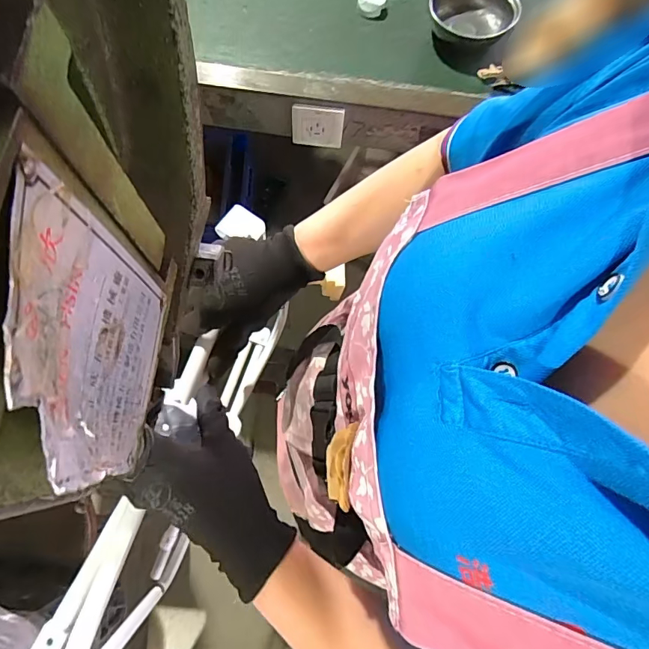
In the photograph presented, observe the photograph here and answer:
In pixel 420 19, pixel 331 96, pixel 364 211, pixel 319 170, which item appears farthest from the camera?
pixel 319 170

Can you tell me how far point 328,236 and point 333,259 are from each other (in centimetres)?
2.2

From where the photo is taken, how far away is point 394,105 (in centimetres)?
68.3

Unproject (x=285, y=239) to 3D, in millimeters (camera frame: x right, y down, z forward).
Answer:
(-36, -78, 387)

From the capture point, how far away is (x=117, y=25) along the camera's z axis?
0.454 feet

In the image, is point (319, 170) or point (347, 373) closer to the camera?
point (347, 373)

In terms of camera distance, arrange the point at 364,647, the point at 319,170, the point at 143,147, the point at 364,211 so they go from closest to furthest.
the point at 143,147
the point at 364,647
the point at 364,211
the point at 319,170

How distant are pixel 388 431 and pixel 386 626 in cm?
16.4

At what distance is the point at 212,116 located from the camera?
75.6 centimetres

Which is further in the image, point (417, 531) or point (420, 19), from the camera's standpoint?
point (420, 19)

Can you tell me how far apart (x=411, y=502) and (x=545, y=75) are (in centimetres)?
73.9

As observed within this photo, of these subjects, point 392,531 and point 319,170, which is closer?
point 392,531

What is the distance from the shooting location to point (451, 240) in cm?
24.2

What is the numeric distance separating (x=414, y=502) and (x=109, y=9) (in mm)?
234

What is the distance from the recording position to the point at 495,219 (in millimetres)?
229

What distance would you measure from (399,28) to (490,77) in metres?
0.19

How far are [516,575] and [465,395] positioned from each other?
67 mm

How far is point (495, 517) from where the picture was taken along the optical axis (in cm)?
18.9

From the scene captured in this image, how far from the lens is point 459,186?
249 mm

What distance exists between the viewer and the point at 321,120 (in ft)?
2.34

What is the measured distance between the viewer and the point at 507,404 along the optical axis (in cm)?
19.1

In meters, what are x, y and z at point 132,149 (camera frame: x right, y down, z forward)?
(-0.085, -0.077, 0.178)

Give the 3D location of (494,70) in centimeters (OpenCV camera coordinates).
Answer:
(27.8, -42.1, 71.5)
